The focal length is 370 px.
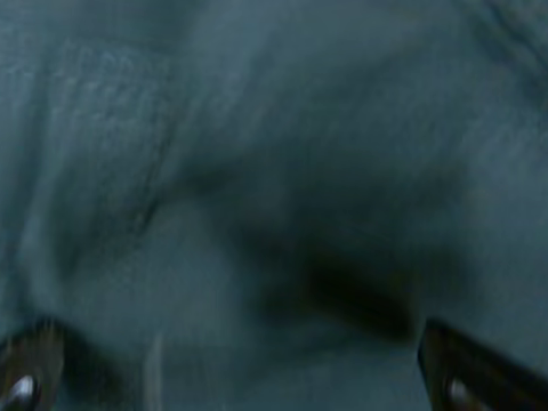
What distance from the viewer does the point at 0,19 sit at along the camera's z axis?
0.302ft

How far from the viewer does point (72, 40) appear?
9.6 cm

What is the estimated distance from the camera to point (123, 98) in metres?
0.10

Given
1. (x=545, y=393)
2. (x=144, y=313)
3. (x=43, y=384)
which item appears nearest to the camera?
(x=545, y=393)

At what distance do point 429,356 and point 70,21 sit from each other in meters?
0.13

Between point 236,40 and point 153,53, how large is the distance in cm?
2.4

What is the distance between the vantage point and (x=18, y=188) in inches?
3.82

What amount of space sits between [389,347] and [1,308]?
0.374 feet

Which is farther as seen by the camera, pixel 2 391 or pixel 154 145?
pixel 154 145

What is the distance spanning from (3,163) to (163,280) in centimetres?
5.5

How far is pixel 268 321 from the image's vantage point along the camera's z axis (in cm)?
10.9

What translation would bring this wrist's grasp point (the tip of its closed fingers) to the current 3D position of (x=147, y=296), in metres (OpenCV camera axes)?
(-0.027, -0.008, 0.008)

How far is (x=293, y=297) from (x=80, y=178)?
0.228 ft

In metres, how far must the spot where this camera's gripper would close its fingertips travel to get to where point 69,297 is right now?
0.05

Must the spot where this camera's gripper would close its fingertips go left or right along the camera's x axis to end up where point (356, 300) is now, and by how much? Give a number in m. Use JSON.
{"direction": "right", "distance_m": 0.033}

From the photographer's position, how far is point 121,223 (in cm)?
10.1

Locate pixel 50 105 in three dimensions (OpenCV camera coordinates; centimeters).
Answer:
(-6.1, -2.7, 9.6)

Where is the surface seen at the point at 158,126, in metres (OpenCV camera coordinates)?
(-0.033, -0.022, 0.102)

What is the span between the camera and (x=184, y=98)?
0.10 metres

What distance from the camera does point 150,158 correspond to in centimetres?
10.2

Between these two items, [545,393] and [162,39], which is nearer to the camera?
[545,393]

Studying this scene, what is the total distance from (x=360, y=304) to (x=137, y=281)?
0.07m

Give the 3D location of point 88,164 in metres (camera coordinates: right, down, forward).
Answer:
(-0.052, -0.011, 0.099)

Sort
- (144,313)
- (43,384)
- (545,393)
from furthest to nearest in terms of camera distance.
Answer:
1. (144,313)
2. (43,384)
3. (545,393)

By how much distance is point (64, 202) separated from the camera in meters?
0.10

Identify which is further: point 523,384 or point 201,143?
point 201,143
